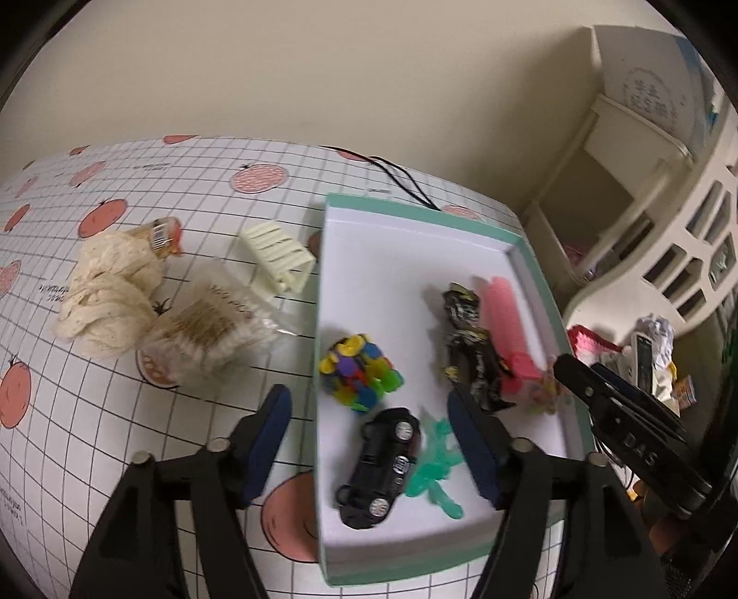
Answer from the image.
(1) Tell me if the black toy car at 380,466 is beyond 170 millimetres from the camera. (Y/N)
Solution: N
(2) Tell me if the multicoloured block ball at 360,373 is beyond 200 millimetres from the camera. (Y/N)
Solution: N
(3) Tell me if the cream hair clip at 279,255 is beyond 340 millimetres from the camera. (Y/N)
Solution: N
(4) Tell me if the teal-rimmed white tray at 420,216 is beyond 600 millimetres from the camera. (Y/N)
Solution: N
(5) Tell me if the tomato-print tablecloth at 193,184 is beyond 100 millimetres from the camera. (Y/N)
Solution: Y
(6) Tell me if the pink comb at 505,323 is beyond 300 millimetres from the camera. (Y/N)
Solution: N
